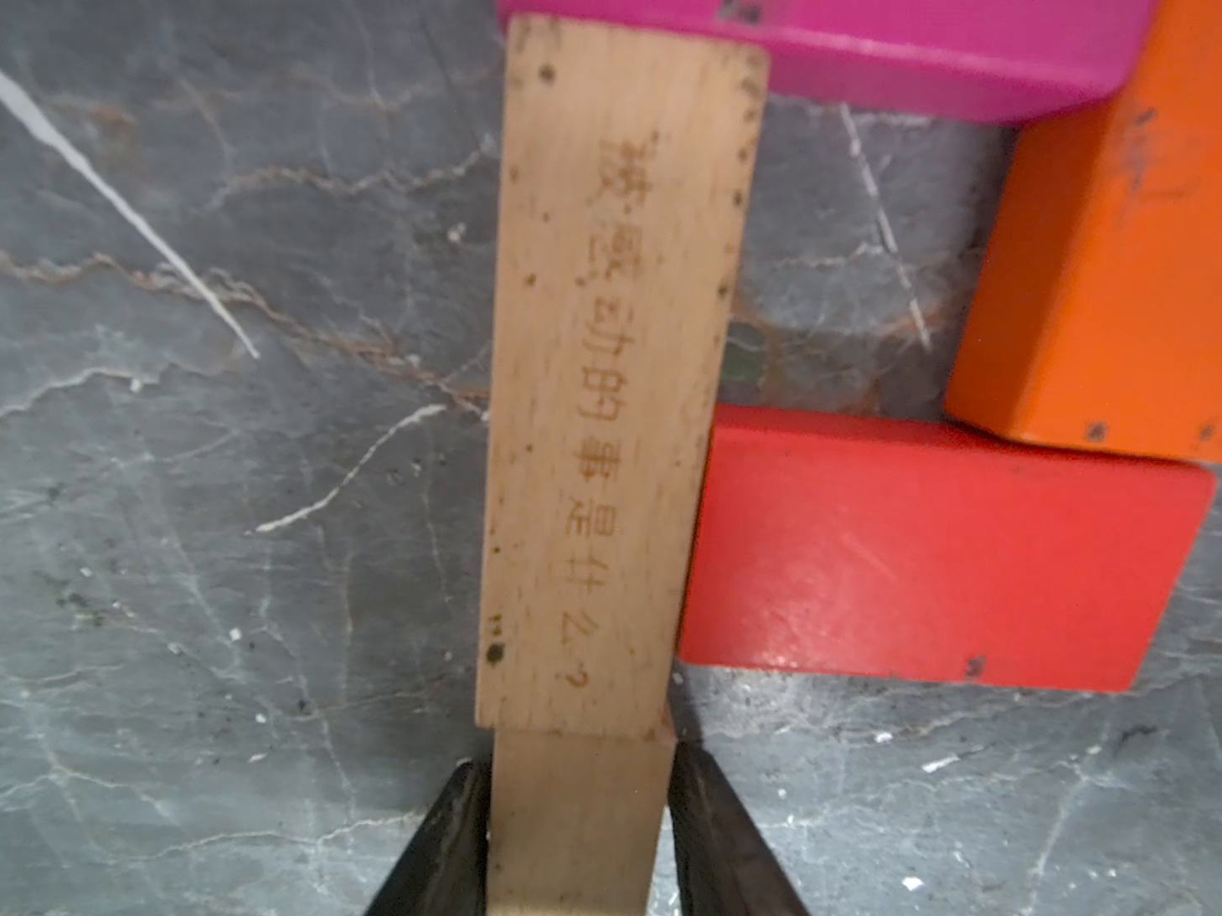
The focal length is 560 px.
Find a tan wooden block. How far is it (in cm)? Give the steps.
Location: (577, 860)
Edges: (488, 866), (651, 875)
Size in pixels = sqrt((651 - 488)**2 + (875 - 866)**2) = 163 px
Actual size ~ 2.4 cm
Depth = focal length * actual size / size in pixels = 560 * 2.4 / 163 = 8.2 cm
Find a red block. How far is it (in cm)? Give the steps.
Location: (929, 550)
Edges: (698, 534), (1179, 575)
Size in pixels = sqrt((1179 - 698)**2 + (575 - 534)**2) = 483 px
Actual size ~ 5.9 cm
Depth = focal length * actual size / size in pixels = 560 * 5.9 / 483 = 6.8 cm
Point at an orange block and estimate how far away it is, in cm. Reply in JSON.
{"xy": [1172, 236], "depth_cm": 5.6}
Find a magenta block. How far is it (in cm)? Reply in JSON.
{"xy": [866, 52], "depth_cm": 5.1}
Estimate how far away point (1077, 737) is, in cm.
9.4
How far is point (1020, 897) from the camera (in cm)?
10.5
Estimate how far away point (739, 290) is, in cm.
7.1
